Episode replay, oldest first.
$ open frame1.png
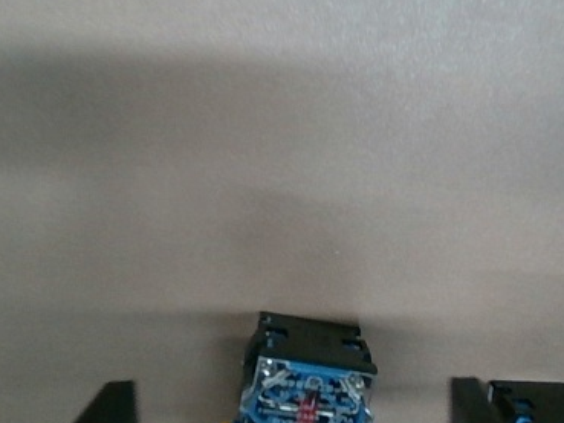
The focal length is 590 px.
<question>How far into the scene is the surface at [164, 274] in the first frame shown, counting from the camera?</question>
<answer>17.2 centimetres</answer>
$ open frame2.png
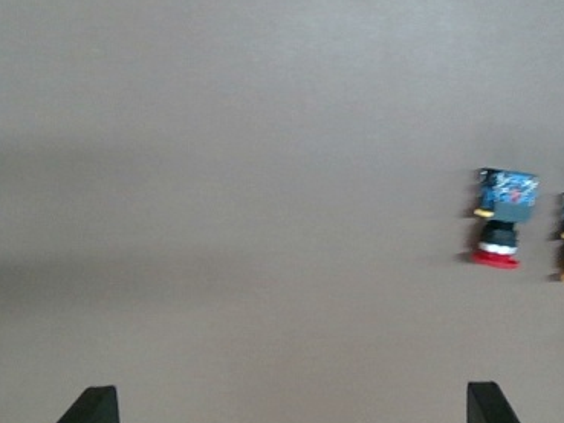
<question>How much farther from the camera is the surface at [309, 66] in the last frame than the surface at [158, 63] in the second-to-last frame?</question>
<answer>26.9 centimetres</answer>
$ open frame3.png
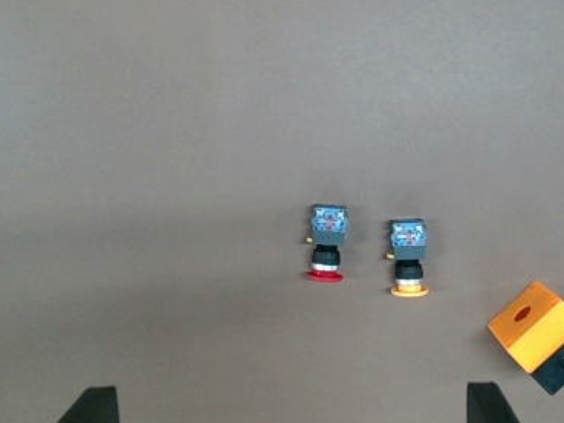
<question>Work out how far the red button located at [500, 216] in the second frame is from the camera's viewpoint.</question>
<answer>44.7 centimetres</answer>
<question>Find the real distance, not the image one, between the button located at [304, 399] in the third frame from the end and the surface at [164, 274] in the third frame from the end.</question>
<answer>5.2 centimetres</answer>
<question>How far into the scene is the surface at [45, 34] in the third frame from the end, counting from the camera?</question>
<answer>15.3 centimetres</answer>
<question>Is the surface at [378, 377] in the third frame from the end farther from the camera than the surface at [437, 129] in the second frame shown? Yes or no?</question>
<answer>no</answer>
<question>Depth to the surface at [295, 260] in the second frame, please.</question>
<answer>45.6 centimetres</answer>
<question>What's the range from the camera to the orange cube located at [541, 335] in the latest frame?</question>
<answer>54.1 centimetres</answer>
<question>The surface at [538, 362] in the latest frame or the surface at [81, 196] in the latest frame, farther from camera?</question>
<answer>the surface at [81, 196] in the latest frame</answer>
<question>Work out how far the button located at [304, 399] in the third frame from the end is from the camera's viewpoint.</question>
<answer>16.0 centimetres</answer>
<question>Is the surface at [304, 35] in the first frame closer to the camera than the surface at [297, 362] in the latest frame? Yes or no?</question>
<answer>yes</answer>
